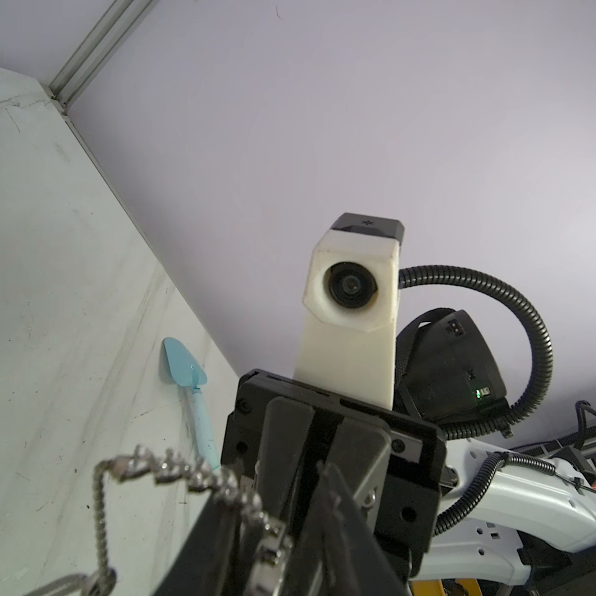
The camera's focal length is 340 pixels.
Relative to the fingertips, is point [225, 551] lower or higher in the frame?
lower
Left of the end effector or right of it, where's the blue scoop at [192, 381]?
left
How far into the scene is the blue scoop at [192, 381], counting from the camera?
50.7 centimetres
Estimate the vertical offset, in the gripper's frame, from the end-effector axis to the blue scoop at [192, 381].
down by 25.2 centimetres
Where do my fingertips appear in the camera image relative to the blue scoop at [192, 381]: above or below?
below
